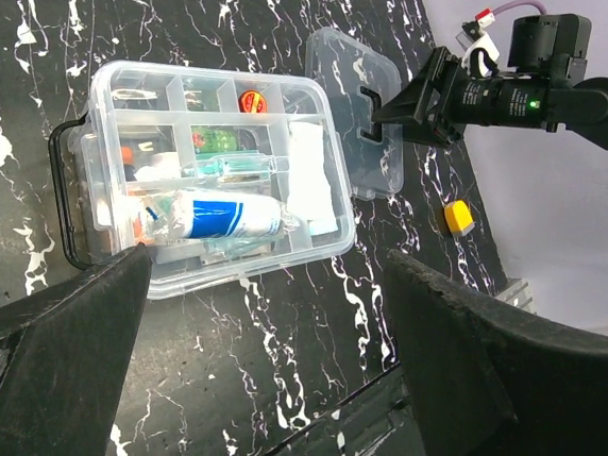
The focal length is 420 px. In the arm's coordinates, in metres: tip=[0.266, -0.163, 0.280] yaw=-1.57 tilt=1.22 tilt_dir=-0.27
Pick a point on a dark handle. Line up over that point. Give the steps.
Dark handle: at (67, 228)
Going straight down, the gripper lands at: (87, 287)
Error right in the image ≈ -0.023 m
Error up in the image ≈ 0.050 m
Image right, in the arm's axes = (cos(yaw), sin(yaw)) = (cos(-1.57), sin(-1.57)) = (0.001, -1.000)
Image up, in the arm's axes = (-sin(yaw), cos(yaw)) = (1.000, 0.001)
Move = error right × image right + error up × image up = -0.023 × (0.001, -1.000) + 0.050 × (1.000, 0.001) = (0.050, 0.023) m
Goal = tip + move = (0.266, -0.163) + (0.050, 0.023) = (0.316, -0.140) m
Distance to move = √(0.050² + 0.023²) = 0.055 m
Lined up before the move (within 0.02 m)? 0.055 ≥ 0.02, so no
